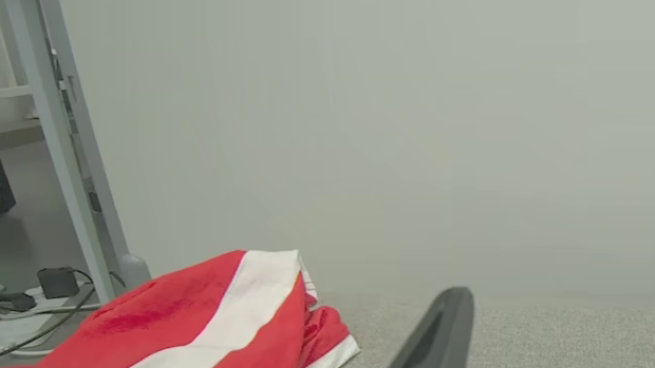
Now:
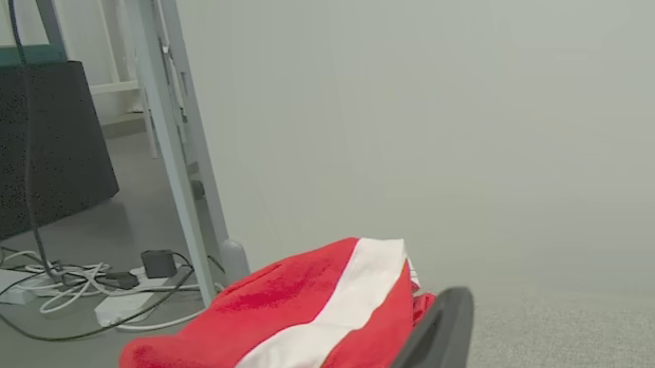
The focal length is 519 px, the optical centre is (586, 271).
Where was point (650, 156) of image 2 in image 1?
[570, 157]
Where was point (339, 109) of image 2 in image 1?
[242, 112]
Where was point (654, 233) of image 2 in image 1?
[579, 234]
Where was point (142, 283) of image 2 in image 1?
[39, 304]
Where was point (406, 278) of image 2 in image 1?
[299, 292]
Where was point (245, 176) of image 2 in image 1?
[143, 186]
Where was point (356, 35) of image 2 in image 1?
[257, 34]
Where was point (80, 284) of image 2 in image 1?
out of view
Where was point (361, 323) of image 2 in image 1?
[244, 342]
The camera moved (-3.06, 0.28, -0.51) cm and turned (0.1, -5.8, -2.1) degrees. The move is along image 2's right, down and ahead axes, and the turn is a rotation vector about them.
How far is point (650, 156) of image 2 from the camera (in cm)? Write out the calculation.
Same point in image 1: (570, 157)
Lens distortion: small
With the camera's turn undone = (570, 157) rotated by (-0.1, 5.8, 2.1) degrees = (627, 158)
Parallax in x = 627 - 650 = -23 px
Pixels from centre = 627 - 586 = 41 px
Depth = (focal length * move right - pixels from centre * move ahead) / parallax = (519 * (-3.06) - 41 * (-0.51)) / (-23) = (-1588.14 - (-20.91)) / (-23) = -1567.23 / (-23) = 68.1 cm
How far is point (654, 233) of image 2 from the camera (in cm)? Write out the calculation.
Same point in image 1: (579, 234)
Lens distortion: small
With the camera's turn undone = (579, 234) rotated by (-0.1, 5.8, 2.1) degrees = (633, 236)
Parallax in x = 633 - 654 = -21 px
Pixels from centre = 633 - 586 = 47 px
Depth = (focal length * move right - pixels from centre * move ahead) / parallax = (519 * (-3.06) - 47 * (-0.51)) / (-21) = (-1588.14 - (-23.97)) / (-21) = -1564.17 / (-21) = 74.5 cm
